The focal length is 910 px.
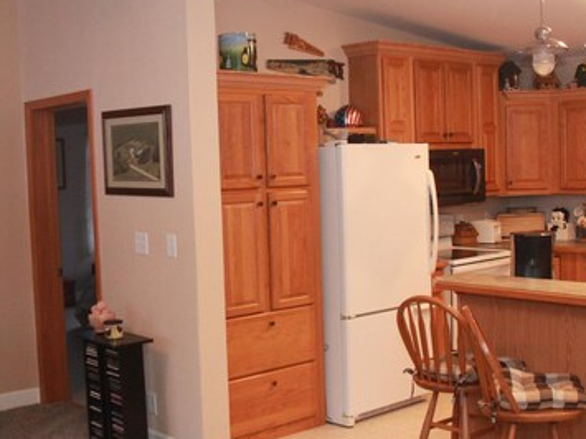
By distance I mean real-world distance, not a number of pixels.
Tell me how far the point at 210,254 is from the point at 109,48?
4.38ft

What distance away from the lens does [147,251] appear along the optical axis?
16.1 ft

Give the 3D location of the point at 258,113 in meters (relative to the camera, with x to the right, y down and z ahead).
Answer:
(-0.19, -0.59, 5.06)

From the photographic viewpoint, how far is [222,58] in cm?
505

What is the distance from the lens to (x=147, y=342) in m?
4.73

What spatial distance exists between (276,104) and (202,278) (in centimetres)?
116

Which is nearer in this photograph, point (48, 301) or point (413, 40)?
point (48, 301)

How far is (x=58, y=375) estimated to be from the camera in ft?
19.8

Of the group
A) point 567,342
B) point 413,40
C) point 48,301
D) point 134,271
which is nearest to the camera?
point 567,342

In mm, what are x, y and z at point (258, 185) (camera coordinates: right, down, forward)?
(-194, -187, 5062)

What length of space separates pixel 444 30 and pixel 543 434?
367cm

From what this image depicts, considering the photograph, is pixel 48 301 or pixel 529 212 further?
pixel 529 212

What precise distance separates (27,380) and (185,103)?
251 cm

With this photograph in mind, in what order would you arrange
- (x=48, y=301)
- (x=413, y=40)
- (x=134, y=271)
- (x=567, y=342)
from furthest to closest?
(x=413, y=40)
(x=48, y=301)
(x=134, y=271)
(x=567, y=342)

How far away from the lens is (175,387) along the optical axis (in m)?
4.76

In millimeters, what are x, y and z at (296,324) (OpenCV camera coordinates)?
(18, 605, 5249)

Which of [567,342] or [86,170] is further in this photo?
[86,170]

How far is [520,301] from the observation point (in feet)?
13.6

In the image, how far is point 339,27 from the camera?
6.42 m

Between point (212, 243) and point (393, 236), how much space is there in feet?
4.51

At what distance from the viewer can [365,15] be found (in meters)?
6.51

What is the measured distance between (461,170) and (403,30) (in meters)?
1.14

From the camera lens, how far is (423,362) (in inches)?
152
